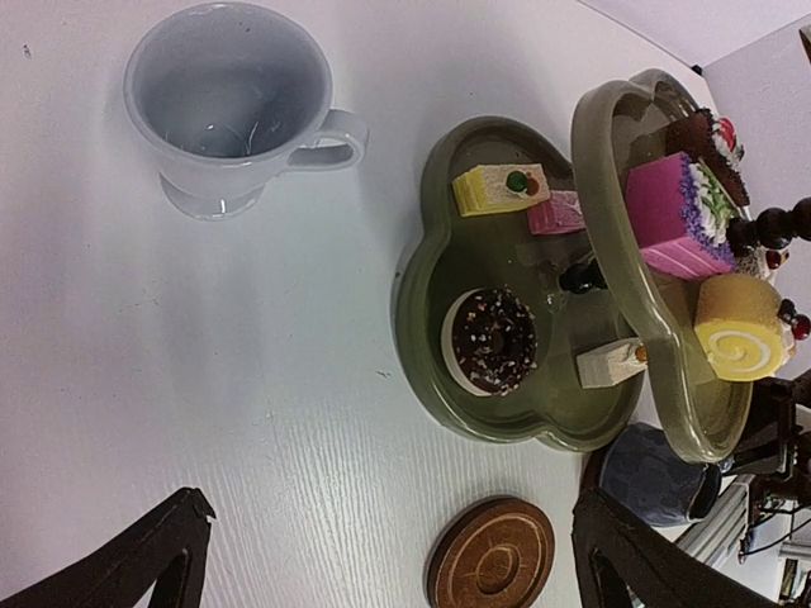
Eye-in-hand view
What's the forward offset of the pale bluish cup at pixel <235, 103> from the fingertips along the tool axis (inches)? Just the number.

6.4

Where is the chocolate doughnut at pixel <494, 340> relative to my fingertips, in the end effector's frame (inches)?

2.4 right, 1.8 down, 6.3 forward

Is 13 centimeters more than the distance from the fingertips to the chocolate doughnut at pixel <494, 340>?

No

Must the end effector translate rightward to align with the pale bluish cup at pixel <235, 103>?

No

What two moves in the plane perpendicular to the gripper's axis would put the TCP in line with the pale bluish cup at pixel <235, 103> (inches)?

3.3 left, 3.7 up

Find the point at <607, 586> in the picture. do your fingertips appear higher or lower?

Higher

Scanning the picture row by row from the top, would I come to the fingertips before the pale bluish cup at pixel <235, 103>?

No

